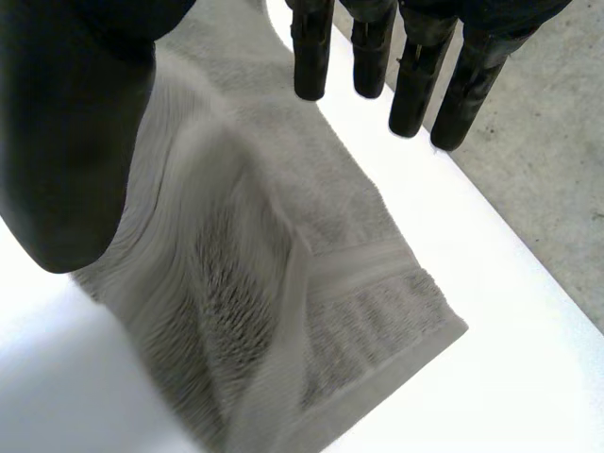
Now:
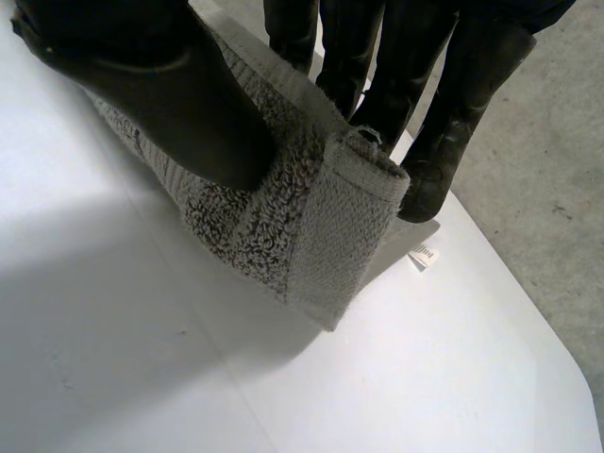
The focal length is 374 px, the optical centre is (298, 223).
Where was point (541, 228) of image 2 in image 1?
[582, 236]
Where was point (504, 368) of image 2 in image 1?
[548, 374]
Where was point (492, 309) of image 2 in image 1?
[534, 318]
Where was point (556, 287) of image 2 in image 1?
[601, 291]
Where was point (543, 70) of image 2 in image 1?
[573, 85]
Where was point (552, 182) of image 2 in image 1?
[590, 191]
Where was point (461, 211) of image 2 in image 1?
[501, 223]
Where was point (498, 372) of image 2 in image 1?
[542, 378]
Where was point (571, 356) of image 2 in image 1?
out of view
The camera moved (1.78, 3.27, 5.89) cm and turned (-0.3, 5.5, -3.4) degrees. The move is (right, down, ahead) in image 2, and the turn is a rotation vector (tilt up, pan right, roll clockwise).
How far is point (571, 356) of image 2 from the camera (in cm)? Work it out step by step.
Match in image 1: out of view, so can't triangulate
Depth by eye ~ 55.5 cm
